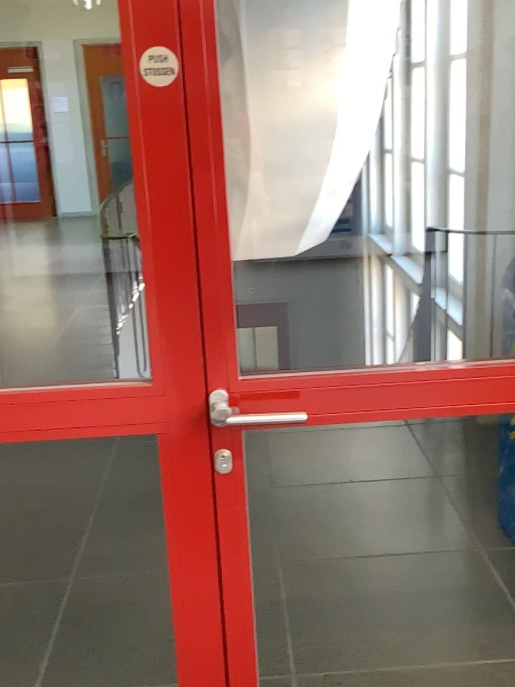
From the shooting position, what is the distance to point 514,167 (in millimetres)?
4663

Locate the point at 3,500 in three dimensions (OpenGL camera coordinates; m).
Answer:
(-1.05, -0.65, -3.93)

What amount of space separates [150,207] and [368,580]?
6.44 ft

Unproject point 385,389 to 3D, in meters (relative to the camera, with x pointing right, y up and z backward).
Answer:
(0.23, -0.08, -1.69)

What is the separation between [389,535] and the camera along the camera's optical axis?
11.4 feet

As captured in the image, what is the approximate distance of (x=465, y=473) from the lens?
3972 mm

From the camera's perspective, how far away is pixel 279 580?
3.19 metres

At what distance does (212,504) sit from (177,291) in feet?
1.33

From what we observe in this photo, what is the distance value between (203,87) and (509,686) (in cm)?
185

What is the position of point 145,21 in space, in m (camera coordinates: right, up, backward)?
(-0.17, 0.50, -1.50)

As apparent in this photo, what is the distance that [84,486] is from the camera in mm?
4078

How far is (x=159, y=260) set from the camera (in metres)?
1.60

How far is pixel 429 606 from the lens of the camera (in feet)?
9.74

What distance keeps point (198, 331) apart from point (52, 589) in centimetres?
190

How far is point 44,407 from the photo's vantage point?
1.67 m

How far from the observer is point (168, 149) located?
5.07 feet
